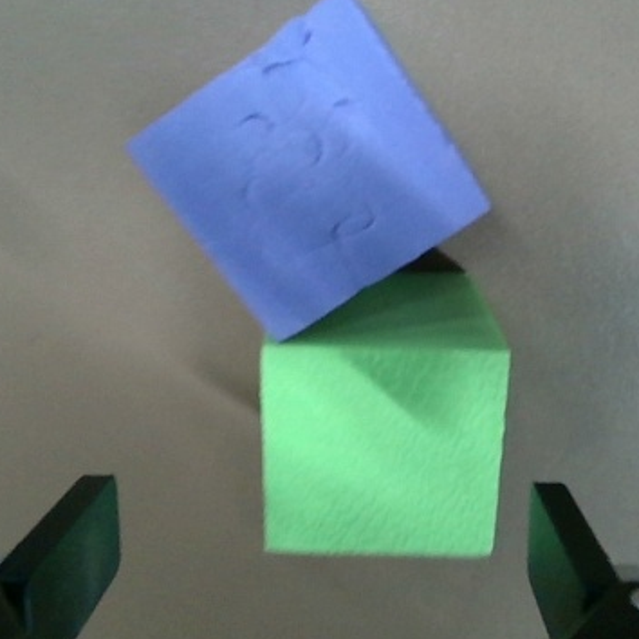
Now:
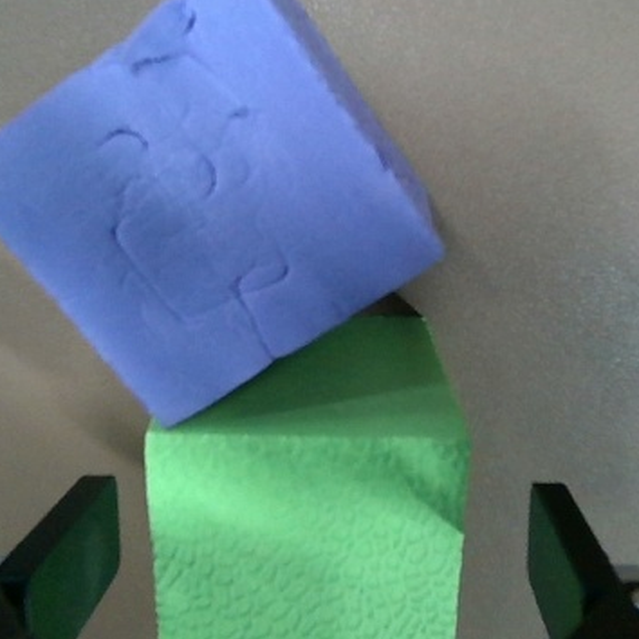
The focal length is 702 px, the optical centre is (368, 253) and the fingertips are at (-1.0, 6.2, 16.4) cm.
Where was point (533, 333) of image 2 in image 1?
[558, 286]
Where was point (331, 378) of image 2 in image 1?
[401, 311]
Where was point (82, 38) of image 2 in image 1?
[196, 47]
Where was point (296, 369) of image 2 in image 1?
[370, 306]
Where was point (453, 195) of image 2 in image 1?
[493, 172]
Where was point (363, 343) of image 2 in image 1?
[420, 290]
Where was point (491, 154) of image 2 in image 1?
[524, 138]
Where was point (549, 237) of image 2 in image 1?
[572, 206]
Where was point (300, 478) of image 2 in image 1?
[378, 381]
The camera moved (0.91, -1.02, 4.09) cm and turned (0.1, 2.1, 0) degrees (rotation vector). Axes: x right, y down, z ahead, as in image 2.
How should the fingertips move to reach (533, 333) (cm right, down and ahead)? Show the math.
Same point in image 1: (558, 286)
Lens distortion: small
Corrected for the turn = (558, 286) rotated by (-0.1, -2.1, 0) degrees = (531, 287)
Disparity in y = 287 - 333 = -46 px
Pixels from centre = 287 - 253 = 34 px
Depth = (focal length * move down - pixels from centre * move ahead) / disparity = (702 * (-1.02) - 34 * 4.09) / (-46) = (-716.04 - 139.06) / (-46) = -855.1 / (-46) = 18.6 cm
Right of the camera = (x - centre x) * depth / focal length = (533 - 368) * 18.6 / 702 = 4.4 cm
Down from the camera = (y - centre y) * depth / focal length = (333 - 253) * 18.6 / 702 = 2.1 cm
Offset = (right, down, depth) - fingertips = (4.4, 2.1, 18.6) - (-1.0, 6.2, 16.4) = (5.4, -4.1, 2.2) cm
Between the fingers? no
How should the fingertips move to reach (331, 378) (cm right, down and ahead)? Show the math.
Same point in image 1: (401, 311)
Lens distortion: small
Corrected for the turn = (401, 311) rotated by (-0.1, -2.1, 0) degrees = (375, 312)
Disparity in y = 312 - 378 = -66 px
Pixels from centre = 312 - 253 = 59 px
Depth = (focal length * move down - pixels from centre * move ahead) / disparity = (702 * (-1.02) - 59 * 4.09) / (-66) = (-716.04 - 241.31) / (-66) = -957.35 / (-66) = 14.5 cm
Right of the camera = (x - centre x) * depth / focal length = (331 - 368) * 14.5 / 702 = -0.8 cm
Down from the camera = (y - centre y) * depth / focal length = (378 - 253) * 14.5 / 702 = 2.6 cm
Offset = (right, down, depth) - fingertips = (-0.8, 2.6, 14.5) - (-1.0, 6.2, 16.4) = (0.2, -3.6, -1.9) cm
Between the fingers? no
